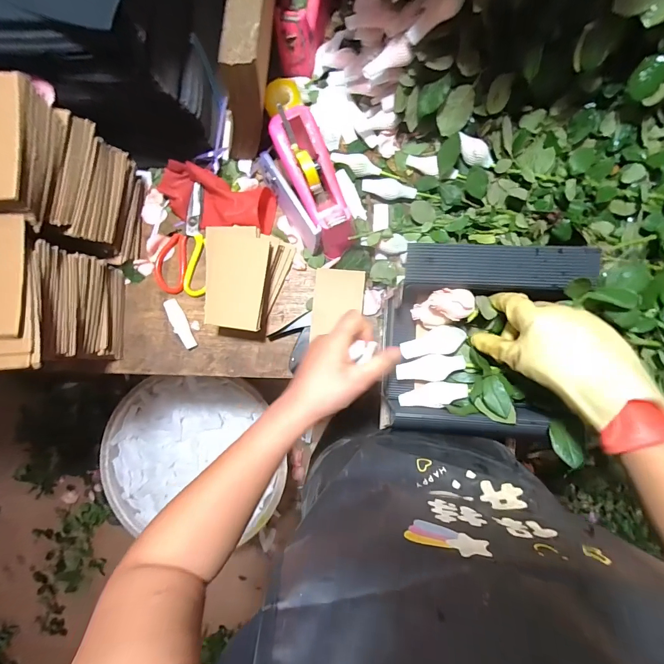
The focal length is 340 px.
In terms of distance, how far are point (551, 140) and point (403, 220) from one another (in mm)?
250

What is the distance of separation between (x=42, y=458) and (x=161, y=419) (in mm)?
918

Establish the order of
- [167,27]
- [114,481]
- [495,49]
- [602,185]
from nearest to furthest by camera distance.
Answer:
[167,27] → [495,49] → [602,185] → [114,481]

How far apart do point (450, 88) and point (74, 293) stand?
1.967ft

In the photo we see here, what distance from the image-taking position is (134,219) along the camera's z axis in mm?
562

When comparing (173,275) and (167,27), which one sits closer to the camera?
(167,27)

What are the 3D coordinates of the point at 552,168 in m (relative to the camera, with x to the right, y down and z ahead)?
(0.334, -0.248, 0.517)

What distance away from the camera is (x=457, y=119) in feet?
1.655

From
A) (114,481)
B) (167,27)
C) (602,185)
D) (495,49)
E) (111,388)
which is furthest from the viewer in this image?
(111,388)

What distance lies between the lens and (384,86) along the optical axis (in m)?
0.523

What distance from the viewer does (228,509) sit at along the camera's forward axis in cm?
33.2

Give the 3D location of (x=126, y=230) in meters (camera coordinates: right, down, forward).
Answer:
(-0.330, -0.162, 0.548)

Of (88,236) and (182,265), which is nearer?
(88,236)

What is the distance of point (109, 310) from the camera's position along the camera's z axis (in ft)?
1.794

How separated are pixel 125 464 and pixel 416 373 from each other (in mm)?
1012

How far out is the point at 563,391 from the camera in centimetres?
31.7

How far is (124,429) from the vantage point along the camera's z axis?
3.378 ft

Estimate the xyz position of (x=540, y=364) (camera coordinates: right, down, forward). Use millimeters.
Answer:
(205, 32, 335)

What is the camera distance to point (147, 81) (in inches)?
16.20

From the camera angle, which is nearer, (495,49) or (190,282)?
(495,49)

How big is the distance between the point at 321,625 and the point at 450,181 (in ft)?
1.887

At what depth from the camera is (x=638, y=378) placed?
0.306 metres

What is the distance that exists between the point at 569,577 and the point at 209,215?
2.006 feet
